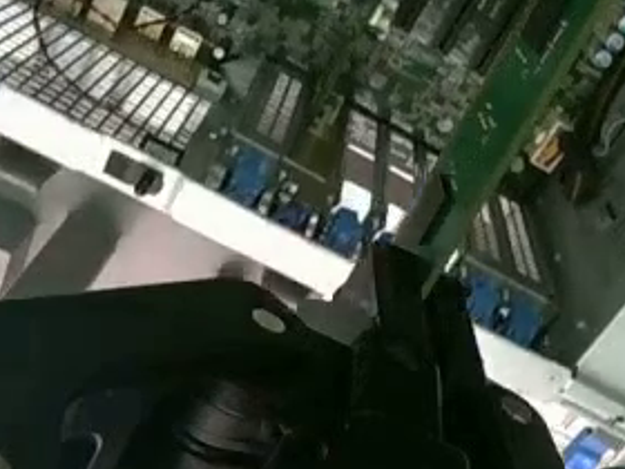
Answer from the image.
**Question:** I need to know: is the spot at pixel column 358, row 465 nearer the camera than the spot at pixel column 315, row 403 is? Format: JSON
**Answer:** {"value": true}

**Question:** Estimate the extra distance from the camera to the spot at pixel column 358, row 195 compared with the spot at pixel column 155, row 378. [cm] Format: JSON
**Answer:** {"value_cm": 25.7}

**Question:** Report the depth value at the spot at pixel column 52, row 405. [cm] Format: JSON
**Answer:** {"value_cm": 8.5}

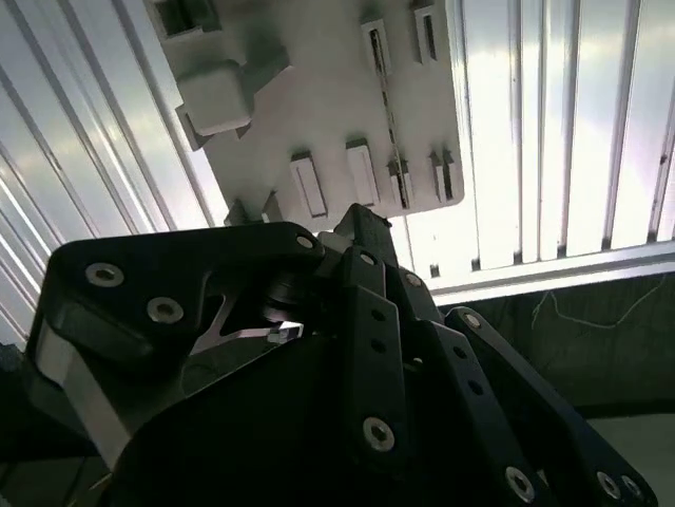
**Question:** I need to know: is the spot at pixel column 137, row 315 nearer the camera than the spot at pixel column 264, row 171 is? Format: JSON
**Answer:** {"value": true}

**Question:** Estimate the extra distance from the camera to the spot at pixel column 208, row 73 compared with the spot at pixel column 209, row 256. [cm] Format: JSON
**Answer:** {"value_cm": 9.5}

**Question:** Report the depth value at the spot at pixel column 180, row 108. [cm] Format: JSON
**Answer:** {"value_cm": 29.4}

